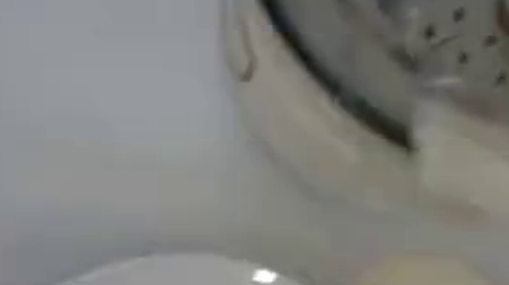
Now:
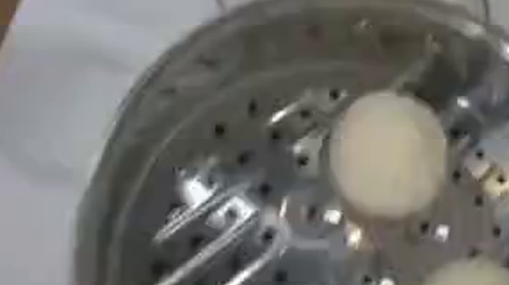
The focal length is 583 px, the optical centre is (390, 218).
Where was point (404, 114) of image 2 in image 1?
out of view
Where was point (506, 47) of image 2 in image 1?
out of view
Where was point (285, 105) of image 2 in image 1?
out of view
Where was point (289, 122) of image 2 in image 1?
out of view
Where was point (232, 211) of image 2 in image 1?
out of view
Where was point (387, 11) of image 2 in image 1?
out of view
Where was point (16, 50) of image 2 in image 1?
out of view
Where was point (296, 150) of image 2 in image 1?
out of view
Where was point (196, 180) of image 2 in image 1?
out of view
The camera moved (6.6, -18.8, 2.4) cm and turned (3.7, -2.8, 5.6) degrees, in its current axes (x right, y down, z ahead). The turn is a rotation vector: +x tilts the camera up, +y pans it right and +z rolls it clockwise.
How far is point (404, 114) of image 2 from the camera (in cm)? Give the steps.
In image 1: out of view, so can't triangulate
Depth: about 33.1 cm
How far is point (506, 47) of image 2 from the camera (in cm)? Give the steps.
In image 1: out of view, so can't triangulate
Depth: about 33.4 cm
